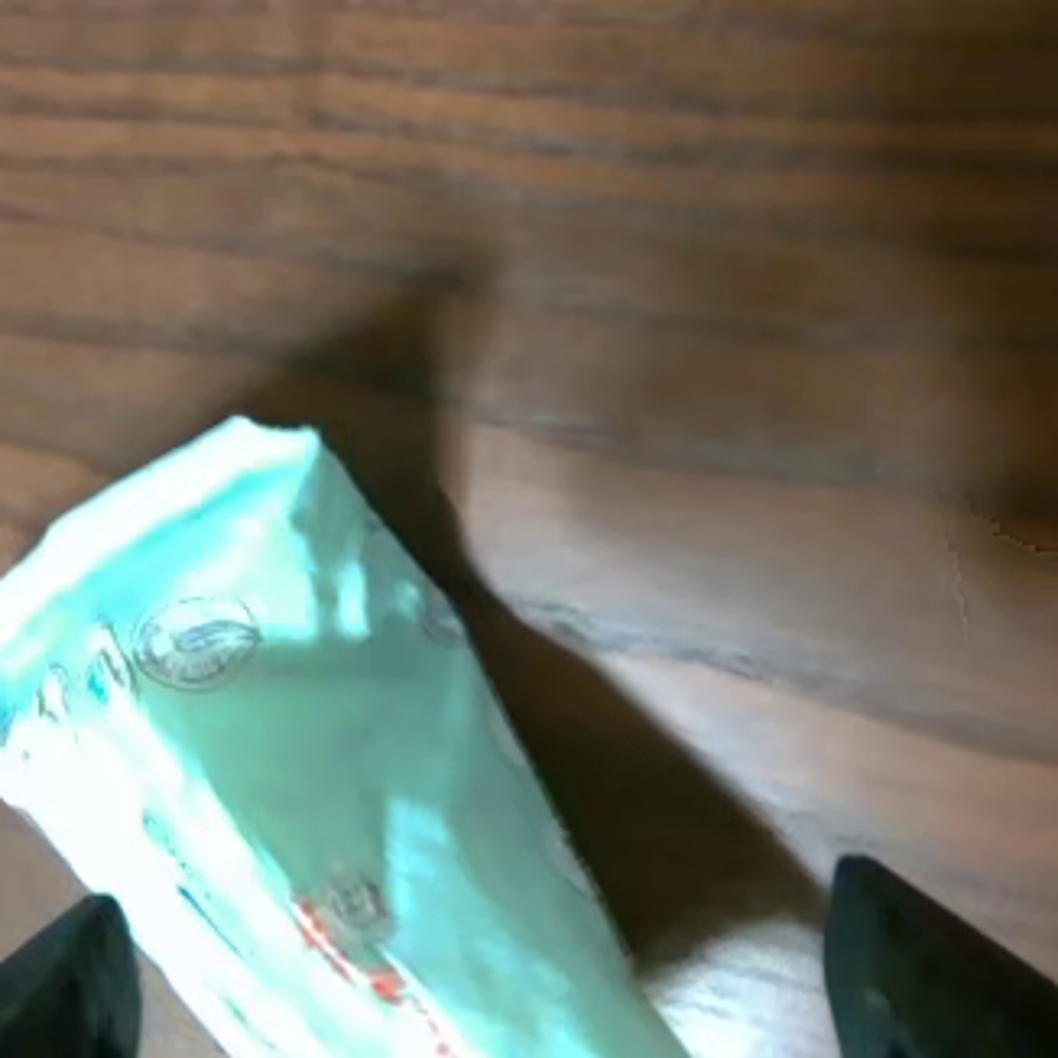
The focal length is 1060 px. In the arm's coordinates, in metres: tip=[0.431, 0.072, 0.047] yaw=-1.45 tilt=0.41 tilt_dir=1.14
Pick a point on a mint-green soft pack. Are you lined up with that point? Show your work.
Mint-green soft pack: pixel (261, 764)
Where the gripper would land: (595, 748)
Offset right in the picture ≈ -0.029 m
Offset up in the picture ≈ 0.008 m
Picture right, in the arm's axes = (cos(yaw), sin(yaw)) = (cos(-1.45), sin(-1.45)) = (0.121, -0.993)
Picture up, in the arm's axes = (-sin(yaw), cos(yaw)) = (0.993, 0.121)
Move = offset right * picture right + offset up * picture up = -0.029 * (0.121, -0.993) + 0.008 * (0.993, 0.121) = (0.004, 0.030) m
Target = tip + move = (0.431, 0.072) + (0.004, 0.030) = (0.435, 0.102) m
Distance to move = sqrt(0.004^2 + 0.030^2) = 0.030 m
Lined up (within 0.02 m)? 0.030 >= 0.02, so no
